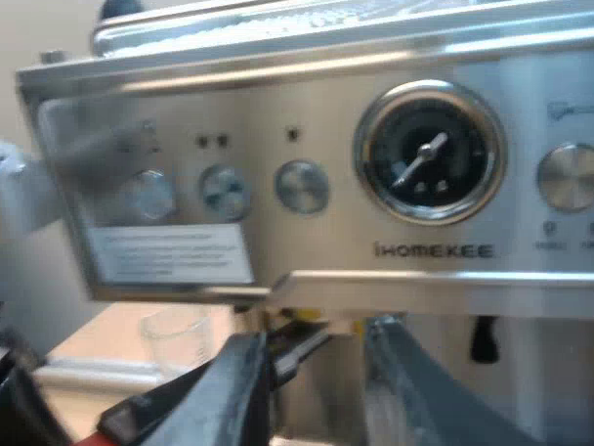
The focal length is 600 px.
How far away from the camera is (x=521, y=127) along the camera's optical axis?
0.592ft

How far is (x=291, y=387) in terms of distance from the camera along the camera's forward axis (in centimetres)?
38.4

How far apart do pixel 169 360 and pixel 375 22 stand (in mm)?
346

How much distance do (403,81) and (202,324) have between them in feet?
1.12

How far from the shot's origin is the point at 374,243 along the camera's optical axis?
0.688ft

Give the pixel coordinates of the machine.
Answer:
(277, 106)

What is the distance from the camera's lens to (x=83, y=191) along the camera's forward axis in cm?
24.3

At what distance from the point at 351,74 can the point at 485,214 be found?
62mm

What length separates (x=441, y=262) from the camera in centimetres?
20.4

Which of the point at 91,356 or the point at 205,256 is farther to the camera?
the point at 91,356

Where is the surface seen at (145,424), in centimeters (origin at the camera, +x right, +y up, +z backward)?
(-6.0, -8.0, -23.7)

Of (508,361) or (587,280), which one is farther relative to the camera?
(508,361)

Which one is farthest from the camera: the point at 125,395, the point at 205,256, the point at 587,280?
the point at 125,395

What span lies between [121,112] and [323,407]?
23.7 centimetres

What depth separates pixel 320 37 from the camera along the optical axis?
0.19 meters

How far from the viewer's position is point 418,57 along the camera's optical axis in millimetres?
183

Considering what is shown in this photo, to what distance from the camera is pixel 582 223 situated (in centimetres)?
18.4

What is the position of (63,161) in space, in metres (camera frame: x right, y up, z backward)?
(-0.093, 0.024, -0.242)
